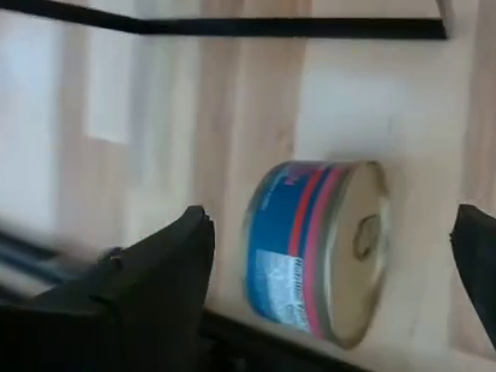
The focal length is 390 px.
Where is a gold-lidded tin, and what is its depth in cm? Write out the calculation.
Pixel: (315, 216)
Opposite edges: (314, 334), (316, 162)
Size in pixels = √((316 − 314)² + (334 − 162)²) = 172 px
Real size ≈ 8.0 cm
Distance = focal length × real size ÷ size in pixels = 390 × 8.0 ÷ 172 = 18.1 cm
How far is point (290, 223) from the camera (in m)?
0.173
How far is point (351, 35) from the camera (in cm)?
21.1
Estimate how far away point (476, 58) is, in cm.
18.9
